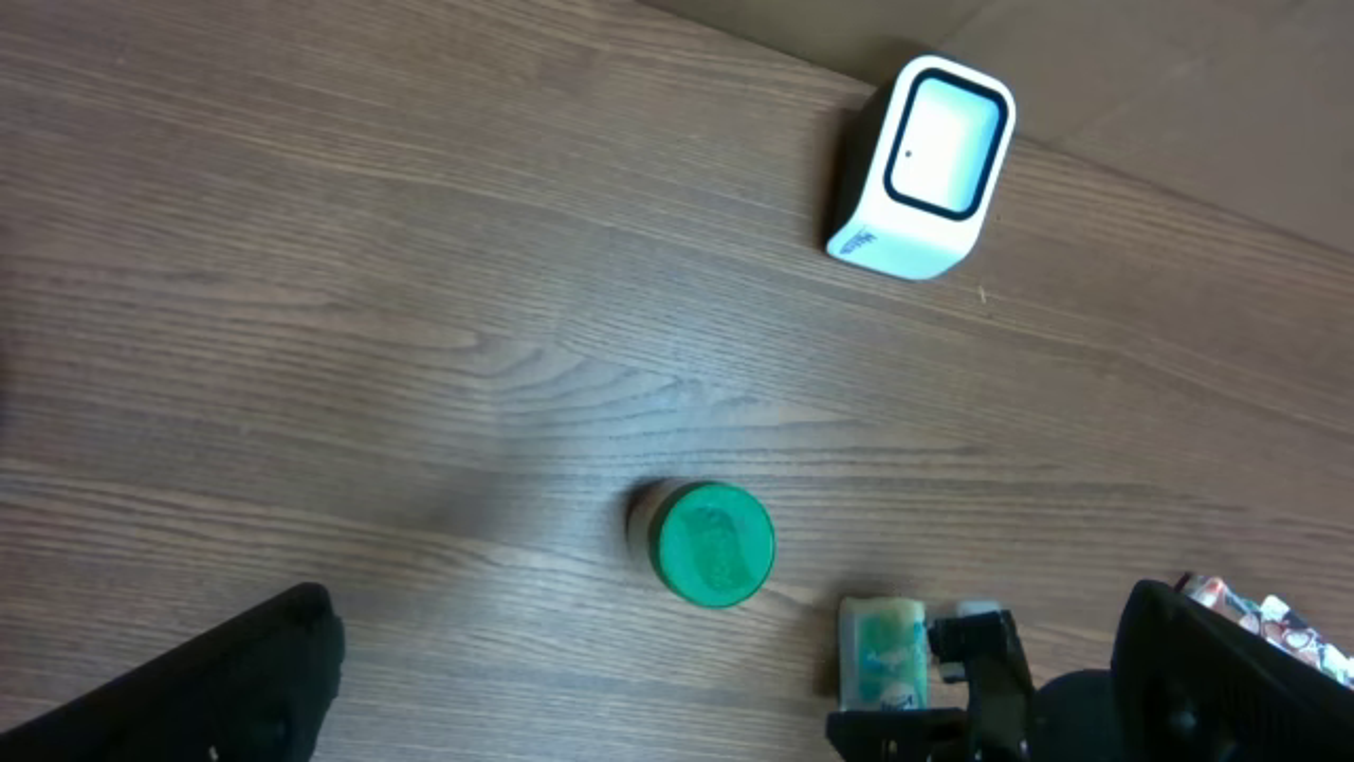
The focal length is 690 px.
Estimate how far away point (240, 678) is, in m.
0.074
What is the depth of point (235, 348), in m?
0.392
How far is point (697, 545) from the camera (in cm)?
36.4
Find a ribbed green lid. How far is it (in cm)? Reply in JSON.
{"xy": [711, 538], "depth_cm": 36.6}
